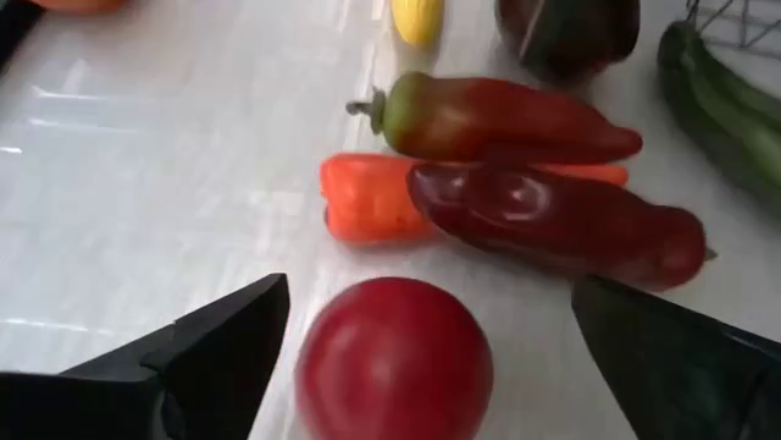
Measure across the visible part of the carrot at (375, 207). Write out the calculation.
Actual size ≈ 3.9 cm
Edges: (370, 154), (379, 242)
Size in pixels = √((379 - 370)² + (242 - 154)²) = 88 px
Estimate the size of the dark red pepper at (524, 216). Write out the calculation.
Actual size ≈ 12.0 cm
Edges: (411, 193), (706, 253)
Size in pixels = √((706 - 411)² + (253 - 193)²) = 301 px
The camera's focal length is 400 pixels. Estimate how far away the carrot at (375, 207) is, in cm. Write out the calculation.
Depth = focal length · actual size / size in pixels = 400 · 3.9 / 88 = 17.7 cm
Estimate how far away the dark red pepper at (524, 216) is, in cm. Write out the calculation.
Depth = focal length · actual size / size in pixels = 400 · 12.0 / 301 = 15.9 cm
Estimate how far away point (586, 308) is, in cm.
10.1
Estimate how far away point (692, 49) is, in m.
0.202
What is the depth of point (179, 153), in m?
0.218
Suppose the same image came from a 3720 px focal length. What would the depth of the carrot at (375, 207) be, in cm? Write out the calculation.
Depth = focal length · actual size / size in pixels = 3720 · 3.9 / 88 = 164.9 cm
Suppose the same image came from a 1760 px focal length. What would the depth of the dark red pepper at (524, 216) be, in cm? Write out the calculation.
Depth = focal length · actual size / size in pixels = 1760 · 12.0 / 301 = 70.2 cm
